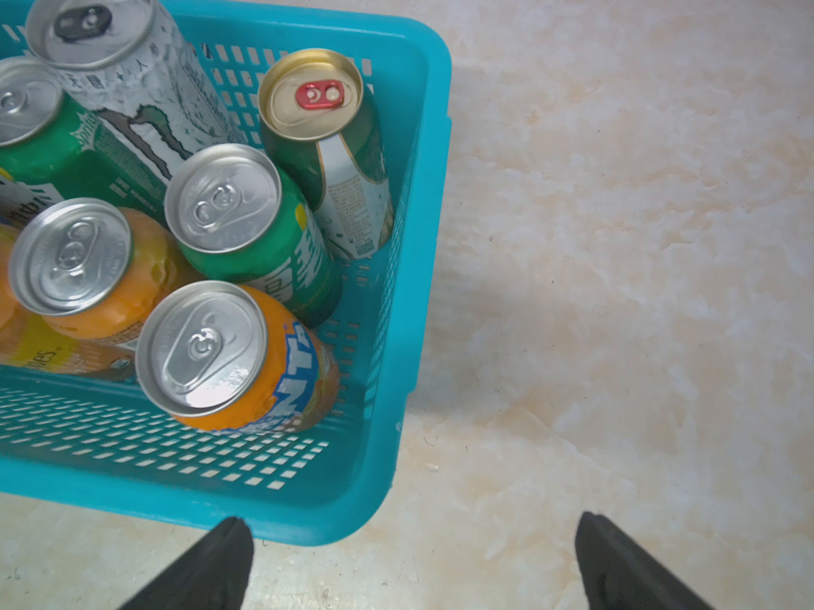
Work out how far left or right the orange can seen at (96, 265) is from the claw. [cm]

left by 14.1

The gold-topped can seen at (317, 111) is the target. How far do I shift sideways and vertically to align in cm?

left by 5.0 and up by 10.0

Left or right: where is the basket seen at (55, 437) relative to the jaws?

left

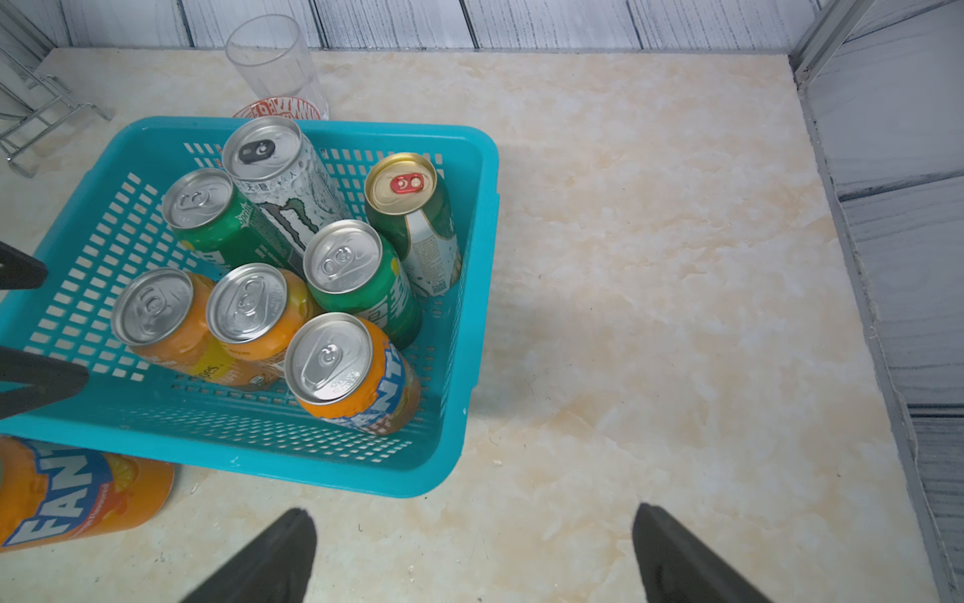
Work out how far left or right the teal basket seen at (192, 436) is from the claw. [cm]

left by 18.2

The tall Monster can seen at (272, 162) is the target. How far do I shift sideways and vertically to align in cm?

left by 13.3 and up by 7.5

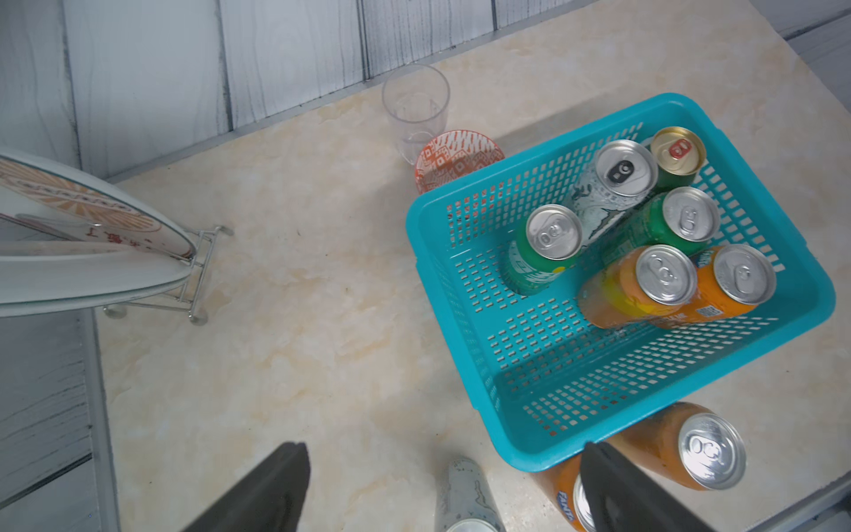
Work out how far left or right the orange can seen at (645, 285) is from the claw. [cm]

right by 18.7

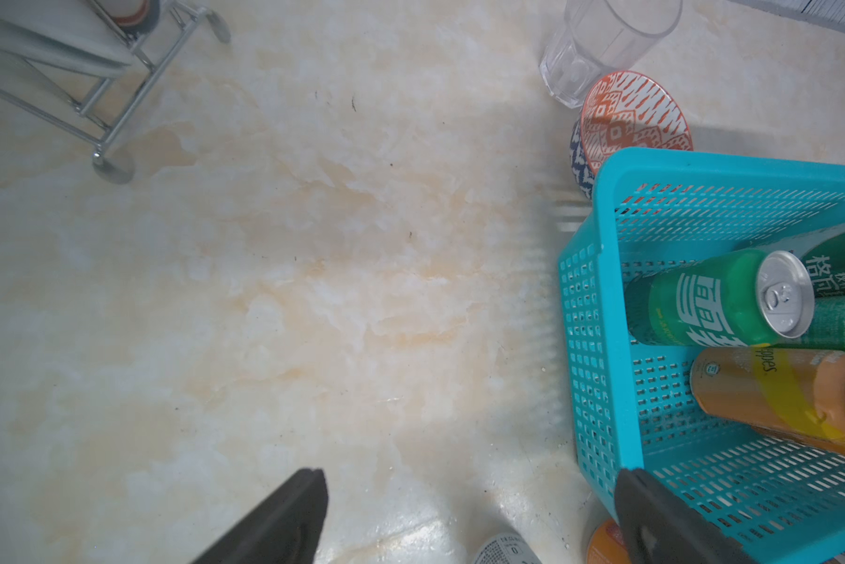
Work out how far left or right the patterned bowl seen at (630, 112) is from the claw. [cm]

right by 15.0

